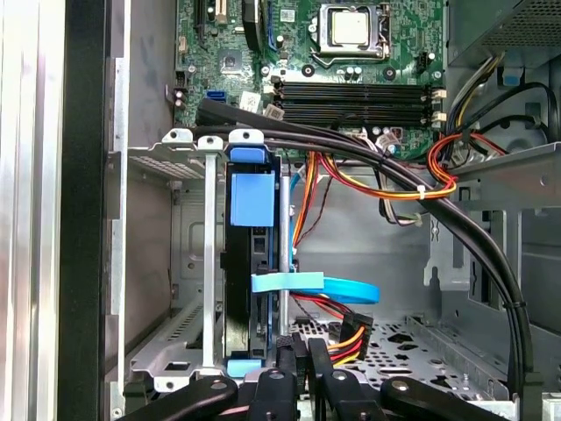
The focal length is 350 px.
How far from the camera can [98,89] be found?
157 mm

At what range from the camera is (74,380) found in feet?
0.507

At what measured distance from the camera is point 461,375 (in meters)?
0.215

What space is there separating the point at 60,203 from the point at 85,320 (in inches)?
2.13

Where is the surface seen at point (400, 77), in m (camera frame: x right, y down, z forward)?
(0.111, -0.127, 0.320)

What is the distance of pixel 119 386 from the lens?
161 mm

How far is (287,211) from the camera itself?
185mm

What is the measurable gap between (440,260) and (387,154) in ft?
0.316

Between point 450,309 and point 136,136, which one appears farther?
point 450,309

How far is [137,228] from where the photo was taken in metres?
0.240

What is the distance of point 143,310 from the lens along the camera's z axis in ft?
0.785

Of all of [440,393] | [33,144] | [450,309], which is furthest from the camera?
[450,309]

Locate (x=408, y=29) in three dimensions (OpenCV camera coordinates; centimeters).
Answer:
(11.9, -17.3, 32.1)

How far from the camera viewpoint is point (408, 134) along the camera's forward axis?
0.319m

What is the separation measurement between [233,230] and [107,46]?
0.343 feet

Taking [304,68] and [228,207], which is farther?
[304,68]

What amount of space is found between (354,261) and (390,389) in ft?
0.764

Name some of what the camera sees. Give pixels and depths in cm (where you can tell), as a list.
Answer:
- light blue flat cable (328, 287)
- disk (254, 264): 17.8 cm
